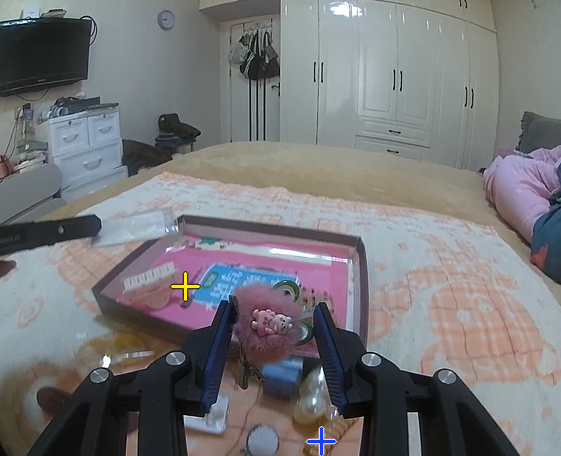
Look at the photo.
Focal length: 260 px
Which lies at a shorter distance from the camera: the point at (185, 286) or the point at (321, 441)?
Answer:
the point at (321, 441)
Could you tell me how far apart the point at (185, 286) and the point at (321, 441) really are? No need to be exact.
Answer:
25 cm
